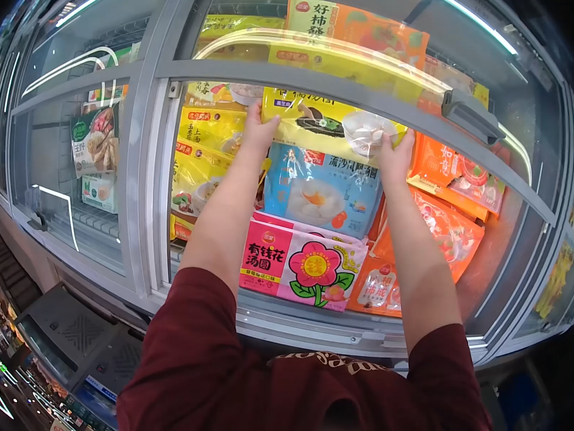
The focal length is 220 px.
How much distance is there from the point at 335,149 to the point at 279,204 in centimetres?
16.2

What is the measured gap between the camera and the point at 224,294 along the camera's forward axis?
0.219 m

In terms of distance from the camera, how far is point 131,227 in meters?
0.234

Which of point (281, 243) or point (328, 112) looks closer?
point (328, 112)

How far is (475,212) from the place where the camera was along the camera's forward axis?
0.369 m

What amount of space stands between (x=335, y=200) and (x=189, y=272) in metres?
0.332

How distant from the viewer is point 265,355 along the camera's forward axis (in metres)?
0.240

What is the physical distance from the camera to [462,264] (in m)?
0.390

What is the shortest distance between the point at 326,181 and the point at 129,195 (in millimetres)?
355

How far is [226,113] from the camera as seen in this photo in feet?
1.536

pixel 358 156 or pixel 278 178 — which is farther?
pixel 278 178

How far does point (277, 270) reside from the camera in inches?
18.47

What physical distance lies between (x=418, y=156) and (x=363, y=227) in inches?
7.68

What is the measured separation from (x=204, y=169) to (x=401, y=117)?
38.2 centimetres

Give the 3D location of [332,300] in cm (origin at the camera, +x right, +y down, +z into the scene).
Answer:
(10.4, 19.0, 46.8)

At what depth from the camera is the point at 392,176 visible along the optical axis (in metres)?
0.337

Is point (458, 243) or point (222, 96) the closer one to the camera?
point (458, 243)

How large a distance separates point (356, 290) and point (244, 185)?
1.129 feet

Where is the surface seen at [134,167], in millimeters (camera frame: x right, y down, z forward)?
(-176, -58, 210)

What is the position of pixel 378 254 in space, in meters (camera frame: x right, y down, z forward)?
(0.193, 0.079, 0.434)

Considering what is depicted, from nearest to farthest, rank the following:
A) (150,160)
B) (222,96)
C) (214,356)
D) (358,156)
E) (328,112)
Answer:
1. (214,356)
2. (150,160)
3. (328,112)
4. (358,156)
5. (222,96)

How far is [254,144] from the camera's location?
13.86 inches

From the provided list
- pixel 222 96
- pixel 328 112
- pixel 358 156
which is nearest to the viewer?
pixel 328 112
